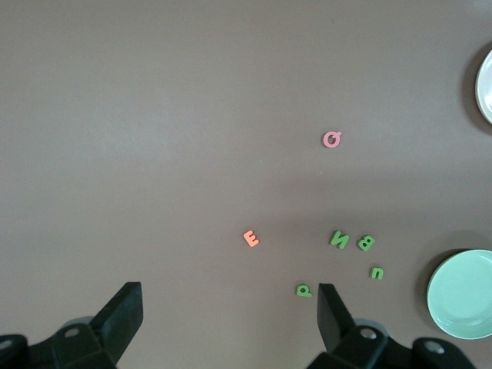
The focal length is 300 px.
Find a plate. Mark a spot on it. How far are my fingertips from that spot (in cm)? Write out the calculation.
Where the fingertips would meet: at (229, 300), depth ≈ 16.4 cm
Plate: at (460, 284), depth ≈ 64.4 cm
Forward = object depth - fingertip depth = 64.4 - 16.4 = 48.0 cm
Right of the fingertips ≈ 47.2 cm
Down from the fingertips ≈ 15.0 cm
Distance = √(forward² + right² + down²) = √(48.0² + 47.2² + 15.0²) = 69.0 cm
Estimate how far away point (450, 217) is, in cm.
63.1
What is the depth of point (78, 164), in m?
0.606
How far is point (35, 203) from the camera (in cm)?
61.3
